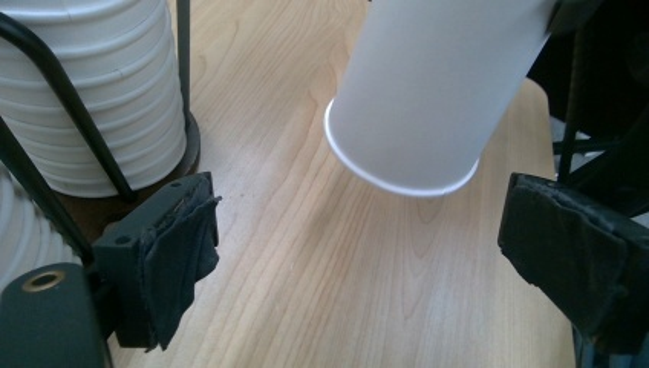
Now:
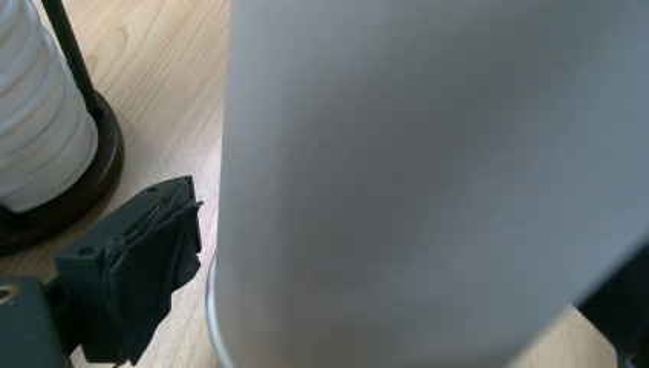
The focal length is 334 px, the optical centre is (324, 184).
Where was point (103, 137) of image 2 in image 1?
[189, 141]
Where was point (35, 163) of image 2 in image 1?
[154, 156]
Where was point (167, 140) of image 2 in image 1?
[232, 149]
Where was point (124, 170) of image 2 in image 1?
[200, 169]
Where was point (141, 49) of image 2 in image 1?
[216, 76]
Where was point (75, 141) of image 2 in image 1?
[176, 143]
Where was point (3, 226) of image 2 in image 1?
[123, 198]
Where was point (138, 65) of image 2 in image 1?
[213, 88]
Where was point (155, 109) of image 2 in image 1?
[224, 124]
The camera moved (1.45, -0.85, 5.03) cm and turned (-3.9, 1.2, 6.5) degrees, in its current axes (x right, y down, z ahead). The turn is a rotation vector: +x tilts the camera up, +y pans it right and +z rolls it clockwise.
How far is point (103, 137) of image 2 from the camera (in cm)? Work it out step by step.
In image 1: (189, 141)
Lens distortion: small
Without the rotation = (189, 141) rotated by (3.9, -1.2, -6.5) degrees = (174, 134)
Disparity in x = 174 - 103 = 71 px
Pixels from centre = 174 - 324 = -150 px
Depth = (focal length * move right - pixels from centre * move ahead) / disparity = (334 * 1.45 - (-150) * 5.03) / 71 = (484.3 - (-754.5)) / 71 = 1238.8 / 71 = 17.4 cm
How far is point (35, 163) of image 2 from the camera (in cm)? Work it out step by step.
In image 1: (154, 156)
Lens distortion: small
Without the rotation = (154, 156) rotated by (3.9, -1.2, -6.5) degrees = (141, 153)
Disparity in x = 141 - 35 = 106 px
Pixels from centre = 141 - 324 = -183 px
Depth = (focal length * move right - pixels from centre * move ahead) / disparity = (334 * 1.45 - (-183) * 5.03) / 106 = (484.3 - (-920.49)) / 106 = 1404.79 / 106 = 13.3 cm
